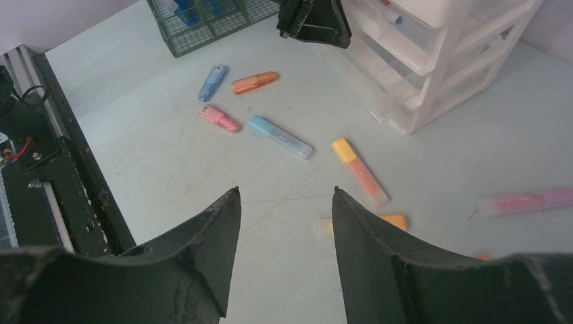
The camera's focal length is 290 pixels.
Give me the fingertip distance to the pink highlighter seen at (x=211, y=114). [cm]
39.2
How much do the fingers need to go left or right to get in line with the orange highlighter seen at (x=351, y=160)? [cm] Use signs: + is right.
9.2
What is the remaining forward travel for the fingers to reach the orange highlighter seen at (x=351, y=160)? [cm]
18.6
